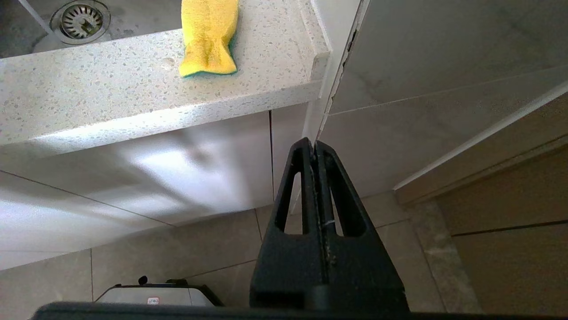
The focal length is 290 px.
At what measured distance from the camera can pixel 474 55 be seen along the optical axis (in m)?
0.303

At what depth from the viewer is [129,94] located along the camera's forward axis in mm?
300

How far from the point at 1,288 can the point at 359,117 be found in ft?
4.826

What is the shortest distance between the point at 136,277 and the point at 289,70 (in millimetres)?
1115

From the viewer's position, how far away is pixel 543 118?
0.532 meters

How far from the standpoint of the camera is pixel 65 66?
1.013 feet

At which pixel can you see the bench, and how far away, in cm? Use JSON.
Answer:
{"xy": [111, 102], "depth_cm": 29.7}

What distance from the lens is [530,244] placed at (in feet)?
2.560

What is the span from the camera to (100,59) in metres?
0.312

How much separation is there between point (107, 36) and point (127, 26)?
0.049 m

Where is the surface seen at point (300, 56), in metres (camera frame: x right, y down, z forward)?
(0.016, -0.115, 0.313)

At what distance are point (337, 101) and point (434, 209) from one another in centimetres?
110.9

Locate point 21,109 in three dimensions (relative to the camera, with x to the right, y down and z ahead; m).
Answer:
(-0.274, -0.053, 0.292)

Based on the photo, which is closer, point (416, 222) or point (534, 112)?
point (534, 112)

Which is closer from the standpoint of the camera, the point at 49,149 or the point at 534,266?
the point at 49,149

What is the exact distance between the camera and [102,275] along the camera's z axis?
1.090 meters

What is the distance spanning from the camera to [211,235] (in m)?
1.144

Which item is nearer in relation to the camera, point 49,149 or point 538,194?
point 49,149
